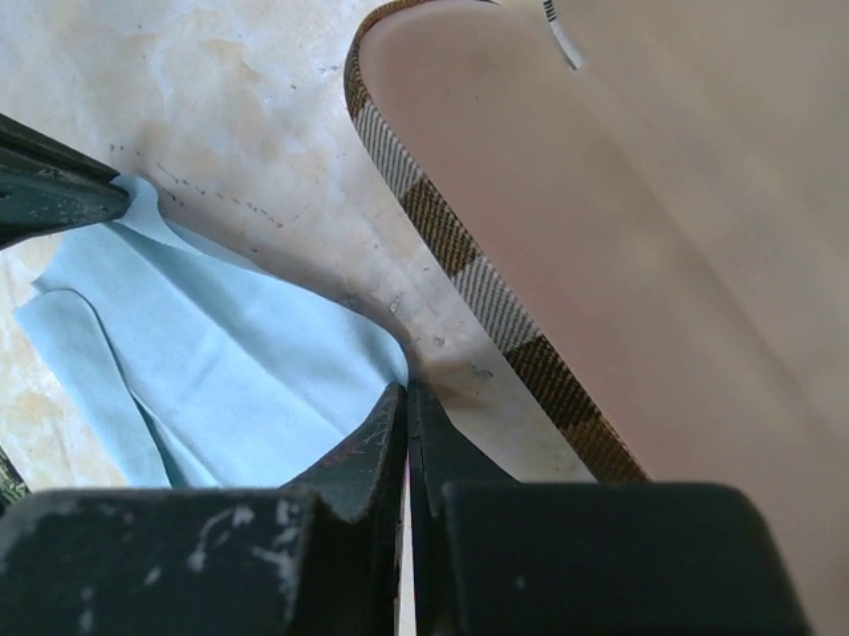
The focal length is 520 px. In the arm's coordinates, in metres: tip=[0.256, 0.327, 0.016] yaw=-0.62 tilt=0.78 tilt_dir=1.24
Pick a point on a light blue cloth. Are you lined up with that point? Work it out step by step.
Light blue cloth: at (214, 374)
Going straight down, the gripper lands at: (414, 389)
Offset right in the picture ≈ -0.070 m
Offset up in the picture ≈ -0.001 m
Picture right, in the arm's axes = (cos(yaw), sin(yaw)) = (cos(-0.62), sin(-0.62)) = (0.814, -0.581)
Picture up, in the arm's axes = (-sin(yaw), cos(yaw)) = (0.581, 0.814)
Move = offset right * picture right + offset up * picture up = -0.070 * (0.814, -0.581) + (-0.001) * (0.581, 0.814) = (-0.058, 0.040) m
Target = tip + move = (0.256, 0.327) + (-0.058, 0.040) = (0.198, 0.367) m
Length of the move = sqrt((-0.058)^2 + 0.040^2) = 0.070 m
Lined up (within 0.02 m)? 0.070 >= 0.02, so no
